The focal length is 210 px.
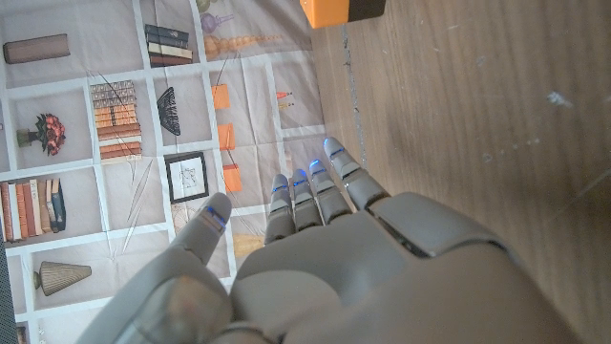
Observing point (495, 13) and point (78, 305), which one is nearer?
point (495, 13)

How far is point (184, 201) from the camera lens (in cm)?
53.3

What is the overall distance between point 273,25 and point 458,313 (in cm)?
63.1

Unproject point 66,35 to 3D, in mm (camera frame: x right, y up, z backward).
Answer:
(-579, 320, -530)

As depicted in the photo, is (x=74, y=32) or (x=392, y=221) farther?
(x=74, y=32)

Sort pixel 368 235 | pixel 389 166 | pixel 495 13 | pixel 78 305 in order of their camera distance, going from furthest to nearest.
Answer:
pixel 78 305 > pixel 389 166 > pixel 495 13 > pixel 368 235

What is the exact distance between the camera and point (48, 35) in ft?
1.735

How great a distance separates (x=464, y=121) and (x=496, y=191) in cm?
3.9

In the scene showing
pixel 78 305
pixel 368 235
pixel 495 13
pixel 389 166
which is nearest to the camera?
pixel 368 235

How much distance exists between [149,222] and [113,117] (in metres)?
0.256

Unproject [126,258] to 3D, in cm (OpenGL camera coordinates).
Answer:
(-42.9, -18.4, -52.7)

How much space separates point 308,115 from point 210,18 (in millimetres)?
333

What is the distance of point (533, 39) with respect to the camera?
0.084 m

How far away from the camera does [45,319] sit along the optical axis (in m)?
0.518

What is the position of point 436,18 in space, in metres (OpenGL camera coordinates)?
(0.082, 0.088, -0.130)

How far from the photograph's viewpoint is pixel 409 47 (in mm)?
160

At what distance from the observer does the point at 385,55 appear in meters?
0.198

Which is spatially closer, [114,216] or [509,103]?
[509,103]

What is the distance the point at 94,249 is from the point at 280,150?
19.92 inches

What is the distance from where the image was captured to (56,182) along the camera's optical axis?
524mm

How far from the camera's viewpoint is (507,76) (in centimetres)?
9.5

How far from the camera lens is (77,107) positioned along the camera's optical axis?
0.529 metres

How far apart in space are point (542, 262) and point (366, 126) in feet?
0.673
